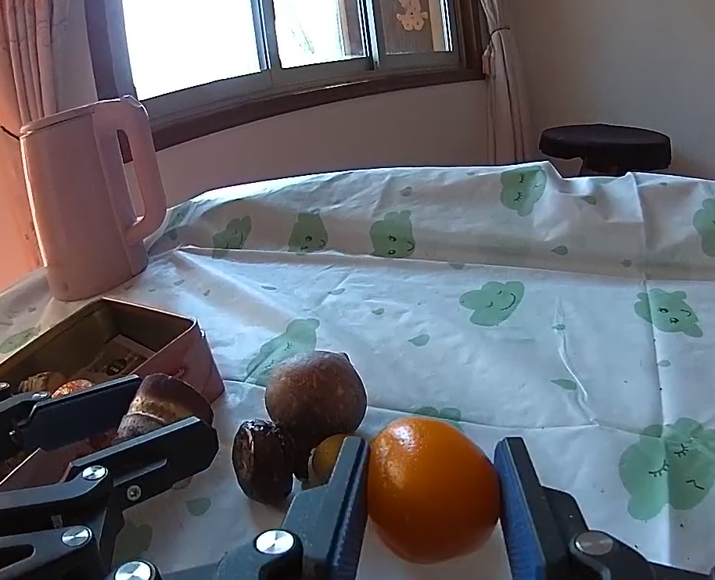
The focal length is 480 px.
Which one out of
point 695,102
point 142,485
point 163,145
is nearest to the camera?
point 142,485

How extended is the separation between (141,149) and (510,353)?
434 millimetres

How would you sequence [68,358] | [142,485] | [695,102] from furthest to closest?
1. [695,102]
2. [68,358]
3. [142,485]

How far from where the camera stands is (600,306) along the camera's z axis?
296mm

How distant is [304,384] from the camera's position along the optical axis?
21.0 cm

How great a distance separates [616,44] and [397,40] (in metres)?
1.087

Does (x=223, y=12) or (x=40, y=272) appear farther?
(x=223, y=12)

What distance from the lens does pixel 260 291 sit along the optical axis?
1.307 feet

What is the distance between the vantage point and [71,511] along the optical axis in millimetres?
98

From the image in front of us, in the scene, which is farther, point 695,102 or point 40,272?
point 695,102

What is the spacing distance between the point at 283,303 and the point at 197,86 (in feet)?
3.972

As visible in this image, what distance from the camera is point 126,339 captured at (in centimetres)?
36.0

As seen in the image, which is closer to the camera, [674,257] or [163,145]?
[674,257]

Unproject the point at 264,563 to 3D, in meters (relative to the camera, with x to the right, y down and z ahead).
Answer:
(-0.017, 0.044, 0.069)

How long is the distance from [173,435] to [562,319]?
0.246 metres

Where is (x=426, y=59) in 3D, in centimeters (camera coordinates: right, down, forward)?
(28.3, -105.9, 200.5)

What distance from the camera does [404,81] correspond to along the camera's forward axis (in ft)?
6.033

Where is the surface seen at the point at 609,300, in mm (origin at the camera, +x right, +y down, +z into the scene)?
(173, 5, 301)

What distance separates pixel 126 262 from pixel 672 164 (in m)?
2.372

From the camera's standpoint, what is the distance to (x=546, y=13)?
2073 mm

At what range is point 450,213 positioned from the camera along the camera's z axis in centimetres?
41.5

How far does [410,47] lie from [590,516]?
2213 mm

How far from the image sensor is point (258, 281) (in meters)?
0.424
